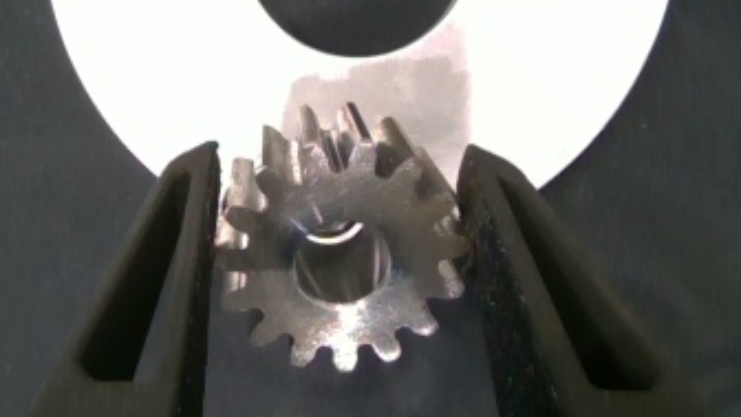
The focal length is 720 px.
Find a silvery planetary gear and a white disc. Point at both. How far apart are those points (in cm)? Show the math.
Silvery planetary gear: at (345, 243), depth ≈ 12.3 cm
White disc: at (510, 82), depth ≈ 15.9 cm
Gap across the image ≈ 5.2 cm
Depth gap = 15.9 - 12.3 = 3.6 cm
Straight-line distance = sqrt(gap across the image^2 + depth gap^2) = sqrt(5.2^2 + 3.6^2) = 6.3 cm
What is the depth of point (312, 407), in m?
0.18
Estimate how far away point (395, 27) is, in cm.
16.2
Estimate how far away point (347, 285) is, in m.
0.12
